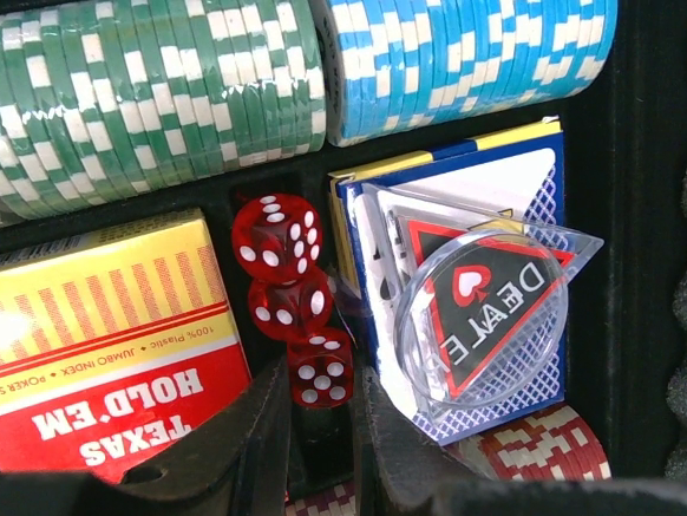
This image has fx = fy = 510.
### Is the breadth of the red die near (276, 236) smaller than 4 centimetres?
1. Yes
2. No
1.

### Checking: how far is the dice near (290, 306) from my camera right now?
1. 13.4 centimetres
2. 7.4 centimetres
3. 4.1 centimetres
1.

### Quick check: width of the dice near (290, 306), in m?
0.022 metres.

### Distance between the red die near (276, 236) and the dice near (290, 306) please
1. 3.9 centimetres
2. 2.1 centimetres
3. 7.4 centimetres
2.

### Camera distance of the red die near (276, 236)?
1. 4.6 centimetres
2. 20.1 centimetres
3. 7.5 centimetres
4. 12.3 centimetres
4.

